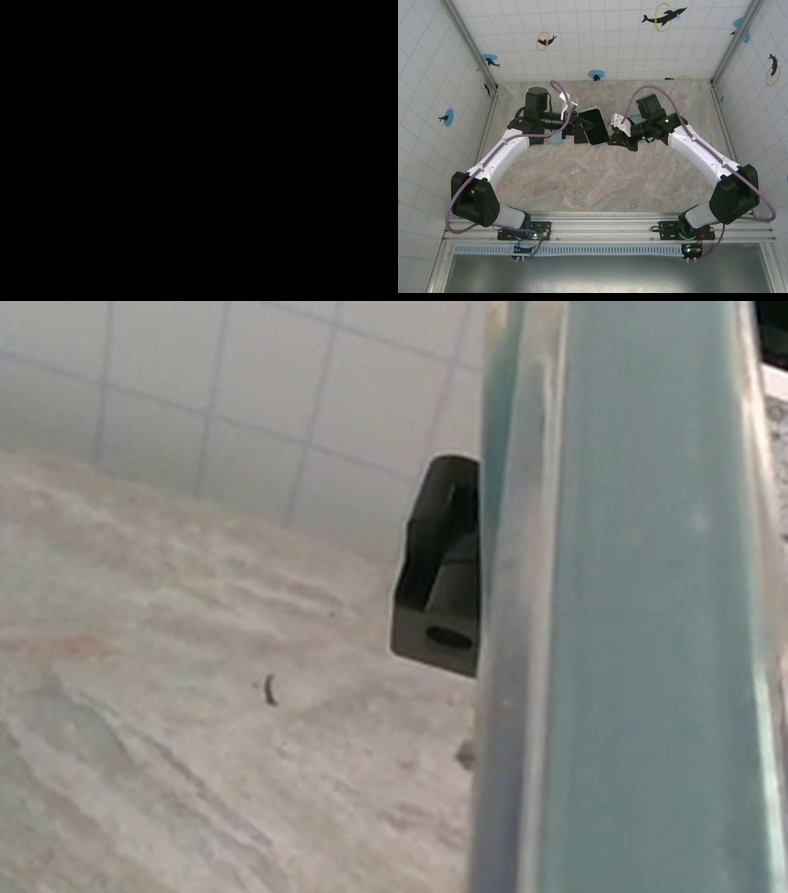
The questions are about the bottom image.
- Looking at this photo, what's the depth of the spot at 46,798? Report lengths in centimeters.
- 50.1 cm.
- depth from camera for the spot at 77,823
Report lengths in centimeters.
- 49.4 cm.
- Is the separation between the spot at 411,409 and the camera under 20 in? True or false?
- False.
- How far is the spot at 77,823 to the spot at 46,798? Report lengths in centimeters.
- 1.9 cm.
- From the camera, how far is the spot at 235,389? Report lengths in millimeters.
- 777 mm.
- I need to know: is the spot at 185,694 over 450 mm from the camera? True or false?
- True.
